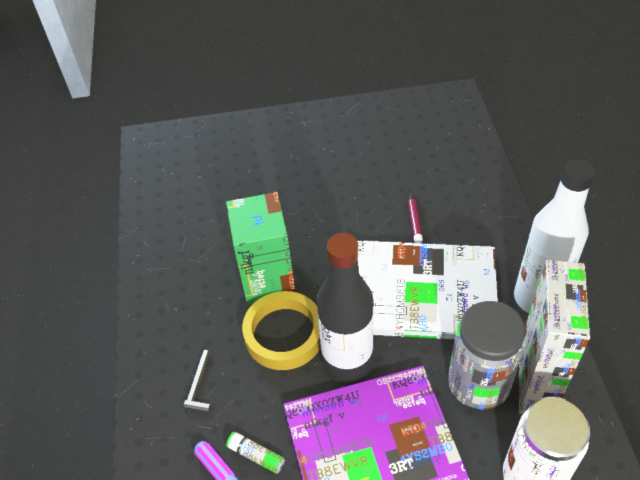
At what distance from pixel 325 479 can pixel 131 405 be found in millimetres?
249

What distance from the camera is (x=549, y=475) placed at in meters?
0.710

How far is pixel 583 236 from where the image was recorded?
814mm

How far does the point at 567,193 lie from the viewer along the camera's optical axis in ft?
2.529

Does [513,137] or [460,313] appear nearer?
[460,313]

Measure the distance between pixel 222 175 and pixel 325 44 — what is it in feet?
4.229

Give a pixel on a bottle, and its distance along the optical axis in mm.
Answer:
(556,230), 806 mm

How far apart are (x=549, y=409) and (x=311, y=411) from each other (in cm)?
26.6

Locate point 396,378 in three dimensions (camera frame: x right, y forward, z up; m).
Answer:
(0.088, 0.862, -0.160)

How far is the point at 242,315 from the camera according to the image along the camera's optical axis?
945 mm

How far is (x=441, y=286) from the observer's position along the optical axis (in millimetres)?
940

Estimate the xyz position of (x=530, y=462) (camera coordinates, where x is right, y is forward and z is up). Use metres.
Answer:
(0.200, 0.709, -0.211)

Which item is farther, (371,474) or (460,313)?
(460,313)

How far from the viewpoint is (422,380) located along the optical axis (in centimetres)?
85.9

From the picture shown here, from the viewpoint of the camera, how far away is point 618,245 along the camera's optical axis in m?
1.755

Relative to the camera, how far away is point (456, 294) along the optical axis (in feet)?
3.057

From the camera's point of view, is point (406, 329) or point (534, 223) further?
point (406, 329)

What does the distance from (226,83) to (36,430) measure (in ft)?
3.648
